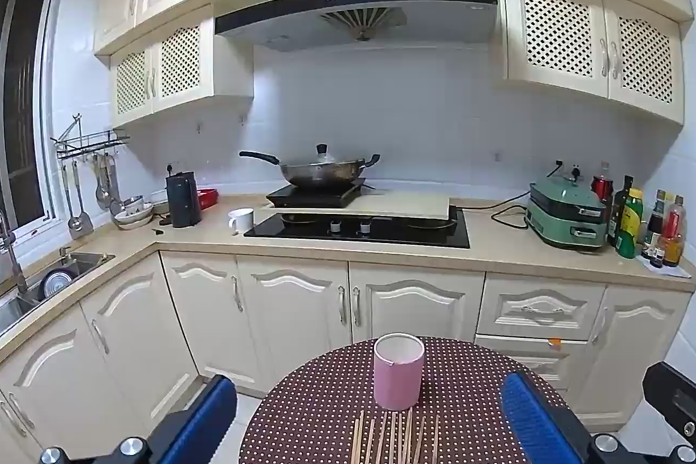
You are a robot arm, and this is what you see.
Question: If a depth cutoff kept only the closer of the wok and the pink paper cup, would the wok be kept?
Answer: no

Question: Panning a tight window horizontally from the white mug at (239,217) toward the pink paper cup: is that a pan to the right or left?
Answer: right

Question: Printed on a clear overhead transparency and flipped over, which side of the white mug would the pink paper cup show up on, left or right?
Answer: left

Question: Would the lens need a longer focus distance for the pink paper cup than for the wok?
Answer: no

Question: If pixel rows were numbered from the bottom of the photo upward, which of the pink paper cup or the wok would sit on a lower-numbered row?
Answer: the pink paper cup

